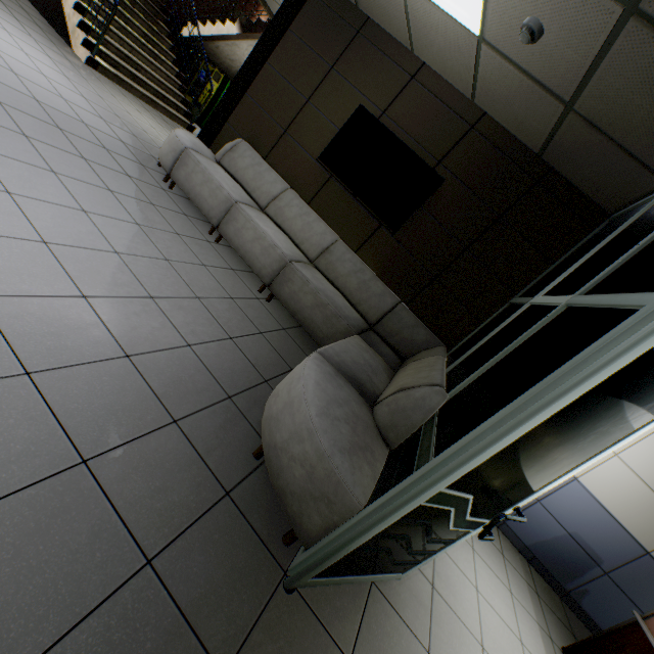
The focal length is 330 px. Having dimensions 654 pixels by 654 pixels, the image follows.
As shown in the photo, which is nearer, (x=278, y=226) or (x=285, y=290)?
(x=285, y=290)

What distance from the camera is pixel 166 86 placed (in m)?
7.75

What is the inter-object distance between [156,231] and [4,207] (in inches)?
50.9

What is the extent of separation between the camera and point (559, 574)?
393 cm

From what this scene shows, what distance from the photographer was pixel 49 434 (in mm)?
1390

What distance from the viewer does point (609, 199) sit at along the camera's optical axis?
10.8ft

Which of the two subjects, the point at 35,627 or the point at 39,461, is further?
the point at 39,461

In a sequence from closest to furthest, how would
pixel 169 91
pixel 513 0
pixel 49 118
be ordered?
pixel 513 0 < pixel 49 118 < pixel 169 91

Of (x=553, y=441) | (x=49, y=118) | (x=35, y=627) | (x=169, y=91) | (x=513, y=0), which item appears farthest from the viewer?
(x=169, y=91)

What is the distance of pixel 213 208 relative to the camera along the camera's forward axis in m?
4.18

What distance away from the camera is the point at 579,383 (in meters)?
1.13

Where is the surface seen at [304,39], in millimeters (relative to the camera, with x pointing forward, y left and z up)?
(4516, 318, 3972)

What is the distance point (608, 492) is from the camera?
369 cm

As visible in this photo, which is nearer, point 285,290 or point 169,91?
point 285,290

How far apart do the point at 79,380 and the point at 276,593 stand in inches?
56.5

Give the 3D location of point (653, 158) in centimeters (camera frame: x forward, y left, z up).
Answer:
(248, -248, 128)

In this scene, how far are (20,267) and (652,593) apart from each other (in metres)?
6.53

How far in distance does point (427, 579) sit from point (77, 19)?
32.2 ft

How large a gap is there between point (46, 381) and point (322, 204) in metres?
3.86

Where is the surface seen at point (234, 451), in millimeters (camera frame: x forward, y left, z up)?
(2027, 573, -770)

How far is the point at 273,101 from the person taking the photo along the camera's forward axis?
15.6 ft

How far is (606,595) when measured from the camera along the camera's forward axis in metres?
3.77

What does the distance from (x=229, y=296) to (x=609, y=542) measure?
508cm
